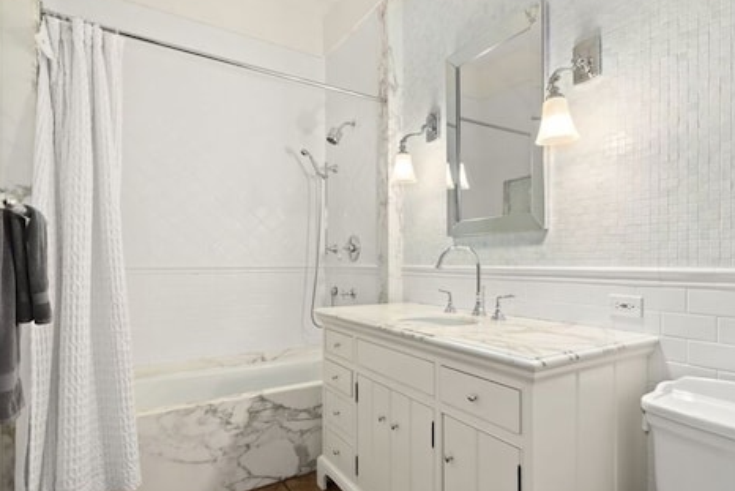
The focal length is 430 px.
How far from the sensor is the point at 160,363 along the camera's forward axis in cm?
270

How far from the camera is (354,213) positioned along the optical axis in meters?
2.88

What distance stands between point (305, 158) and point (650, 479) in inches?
108

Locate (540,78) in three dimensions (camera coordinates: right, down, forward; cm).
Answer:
(67, -64, 162)

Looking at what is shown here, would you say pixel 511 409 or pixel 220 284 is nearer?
pixel 511 409

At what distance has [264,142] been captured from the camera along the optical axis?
3.08 m

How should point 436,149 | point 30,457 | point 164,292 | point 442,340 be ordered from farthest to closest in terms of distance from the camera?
1. point 164,292
2. point 436,149
3. point 30,457
4. point 442,340

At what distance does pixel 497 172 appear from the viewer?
182 centimetres

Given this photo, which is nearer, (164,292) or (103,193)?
(103,193)

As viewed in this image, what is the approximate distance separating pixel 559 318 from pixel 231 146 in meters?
2.35

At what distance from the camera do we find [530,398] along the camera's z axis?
97 cm

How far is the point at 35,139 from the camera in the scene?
175 cm

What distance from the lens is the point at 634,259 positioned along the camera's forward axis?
1276 mm

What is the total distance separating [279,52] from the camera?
3176mm

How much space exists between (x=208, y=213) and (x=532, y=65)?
2.13 m

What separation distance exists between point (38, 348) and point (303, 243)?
171 centimetres

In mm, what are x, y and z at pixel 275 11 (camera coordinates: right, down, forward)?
(-617, -1612, 3151)

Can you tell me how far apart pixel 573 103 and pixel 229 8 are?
246cm

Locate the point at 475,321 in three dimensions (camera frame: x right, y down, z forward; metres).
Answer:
(0.44, 0.31, 1.70)

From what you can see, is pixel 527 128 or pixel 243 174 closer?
pixel 527 128

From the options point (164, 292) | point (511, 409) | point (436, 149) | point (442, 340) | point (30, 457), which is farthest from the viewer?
point (164, 292)

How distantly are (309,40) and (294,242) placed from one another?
1485 millimetres

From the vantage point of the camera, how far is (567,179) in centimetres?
152
